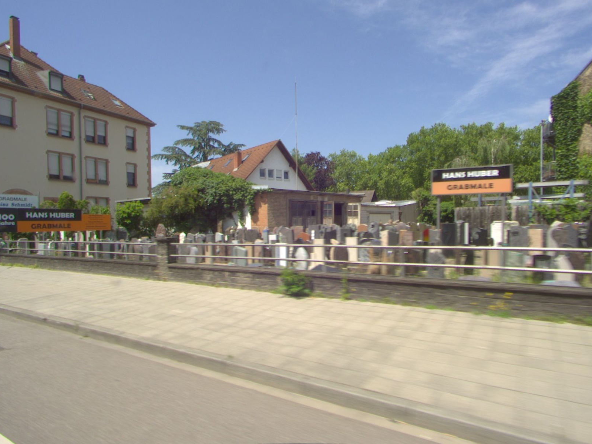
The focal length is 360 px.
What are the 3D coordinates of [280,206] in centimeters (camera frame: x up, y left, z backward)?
(95, 97, -2297)

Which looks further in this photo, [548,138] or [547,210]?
[548,138]

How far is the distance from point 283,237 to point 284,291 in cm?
545

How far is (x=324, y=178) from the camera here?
7964cm

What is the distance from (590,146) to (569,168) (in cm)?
170

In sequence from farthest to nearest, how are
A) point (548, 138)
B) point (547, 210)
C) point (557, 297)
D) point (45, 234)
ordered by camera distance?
point (548, 138), point (45, 234), point (547, 210), point (557, 297)

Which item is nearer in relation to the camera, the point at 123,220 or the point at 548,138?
the point at 123,220

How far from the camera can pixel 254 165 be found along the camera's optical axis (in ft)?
145

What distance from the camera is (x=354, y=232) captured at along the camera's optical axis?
14532mm

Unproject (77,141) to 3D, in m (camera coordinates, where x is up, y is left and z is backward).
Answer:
(6.43, 18.24, -30.65)

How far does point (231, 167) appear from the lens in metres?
49.5

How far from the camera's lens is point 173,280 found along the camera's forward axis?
29.4ft

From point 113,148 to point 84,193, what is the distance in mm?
5001

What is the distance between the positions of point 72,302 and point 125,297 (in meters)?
0.96

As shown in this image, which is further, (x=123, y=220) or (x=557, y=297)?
(x=123, y=220)

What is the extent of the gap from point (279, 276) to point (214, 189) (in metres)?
16.6

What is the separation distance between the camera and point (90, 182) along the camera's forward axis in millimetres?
31405

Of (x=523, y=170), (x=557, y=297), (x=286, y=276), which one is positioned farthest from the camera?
(x=523, y=170)

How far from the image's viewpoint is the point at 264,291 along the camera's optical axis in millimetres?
7393

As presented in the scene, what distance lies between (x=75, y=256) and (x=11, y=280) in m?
1.90

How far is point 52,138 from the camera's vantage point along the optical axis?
94.9 ft

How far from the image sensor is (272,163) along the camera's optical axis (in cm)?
4618

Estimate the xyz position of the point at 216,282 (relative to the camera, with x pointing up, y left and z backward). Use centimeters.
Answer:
(-131, 179, -817)
